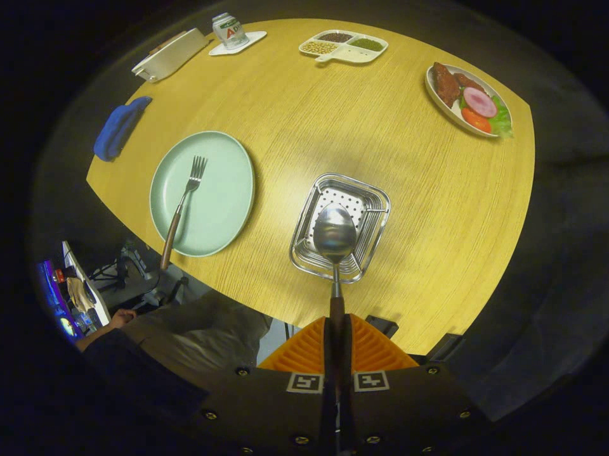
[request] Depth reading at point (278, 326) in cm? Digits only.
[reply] 109.0
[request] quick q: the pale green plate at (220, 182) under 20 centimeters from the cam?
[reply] Nope
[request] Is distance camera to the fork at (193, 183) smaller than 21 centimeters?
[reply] Nope
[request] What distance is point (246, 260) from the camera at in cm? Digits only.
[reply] 31.3
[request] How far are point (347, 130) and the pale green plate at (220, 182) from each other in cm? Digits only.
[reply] 21.3
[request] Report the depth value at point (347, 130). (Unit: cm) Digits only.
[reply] 27.7
